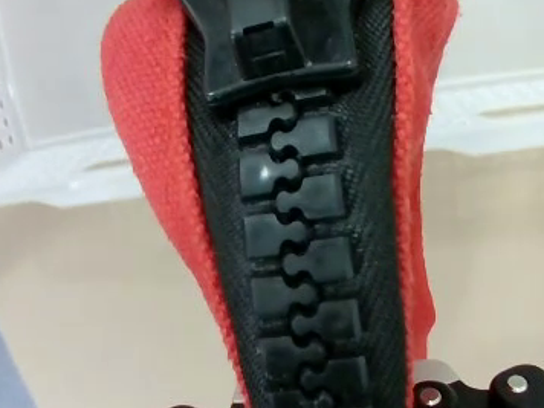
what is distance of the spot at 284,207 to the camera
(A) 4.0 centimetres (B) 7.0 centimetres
B
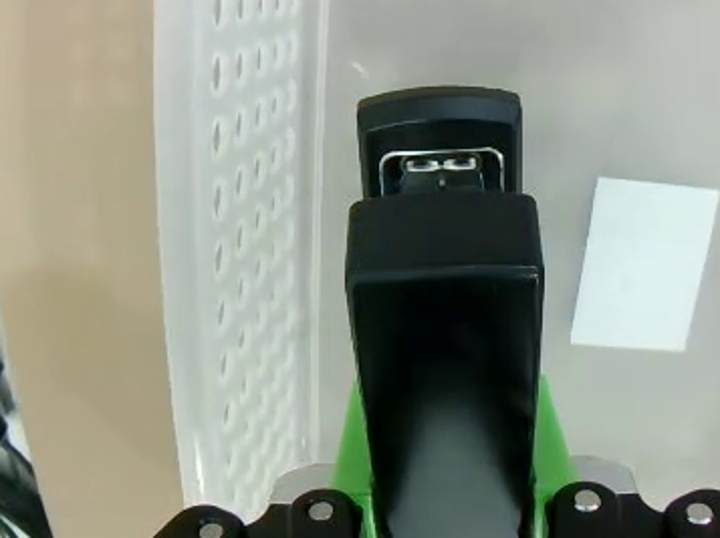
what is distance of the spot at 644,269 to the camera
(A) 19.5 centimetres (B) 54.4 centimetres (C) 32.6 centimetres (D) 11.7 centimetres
A
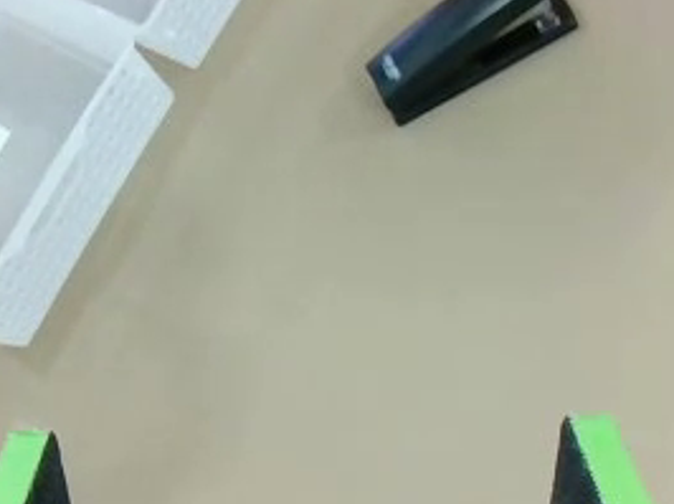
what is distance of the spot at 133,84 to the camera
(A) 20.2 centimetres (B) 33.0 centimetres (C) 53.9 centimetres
C
